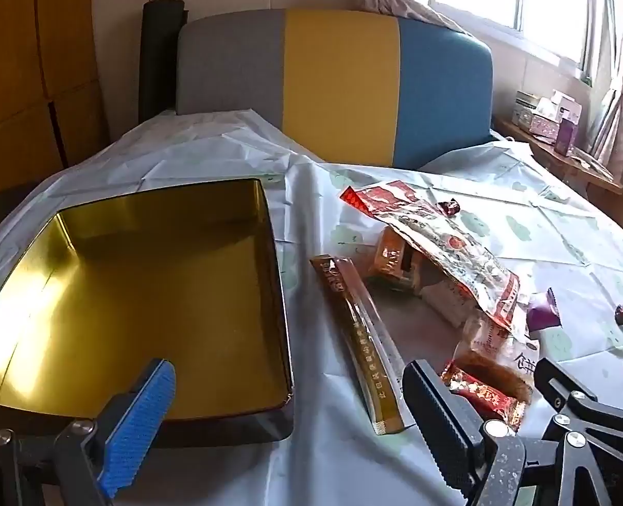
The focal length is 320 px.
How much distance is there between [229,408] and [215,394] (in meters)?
0.016

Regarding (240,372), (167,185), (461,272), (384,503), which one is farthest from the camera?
(167,185)

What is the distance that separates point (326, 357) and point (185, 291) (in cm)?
14.7

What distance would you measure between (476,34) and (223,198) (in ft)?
4.664

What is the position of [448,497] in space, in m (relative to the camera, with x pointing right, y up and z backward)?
(0.093, -0.155, -0.145)

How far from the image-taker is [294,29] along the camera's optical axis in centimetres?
84.8

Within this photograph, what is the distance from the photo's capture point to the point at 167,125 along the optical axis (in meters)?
0.780

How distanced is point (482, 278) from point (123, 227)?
407mm

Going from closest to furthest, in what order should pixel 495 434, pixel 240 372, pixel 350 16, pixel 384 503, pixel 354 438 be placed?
pixel 495 434 → pixel 384 503 → pixel 354 438 → pixel 240 372 → pixel 350 16

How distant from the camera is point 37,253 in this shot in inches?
10.46

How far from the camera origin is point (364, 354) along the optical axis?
0.732 feet

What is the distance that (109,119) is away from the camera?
1195 mm

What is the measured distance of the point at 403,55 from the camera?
87.4 centimetres

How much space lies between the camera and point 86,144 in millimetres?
1053

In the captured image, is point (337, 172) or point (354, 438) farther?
point (337, 172)

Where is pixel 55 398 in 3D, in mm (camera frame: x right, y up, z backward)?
(-210, -117, -176)

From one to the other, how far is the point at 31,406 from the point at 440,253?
385mm

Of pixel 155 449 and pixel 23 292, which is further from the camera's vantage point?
pixel 23 292

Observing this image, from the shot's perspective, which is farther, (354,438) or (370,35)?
(370,35)

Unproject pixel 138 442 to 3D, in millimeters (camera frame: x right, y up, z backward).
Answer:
(-49, -55, -69)

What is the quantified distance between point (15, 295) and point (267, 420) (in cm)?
29.7

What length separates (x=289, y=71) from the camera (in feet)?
2.963

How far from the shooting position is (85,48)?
2.929 ft
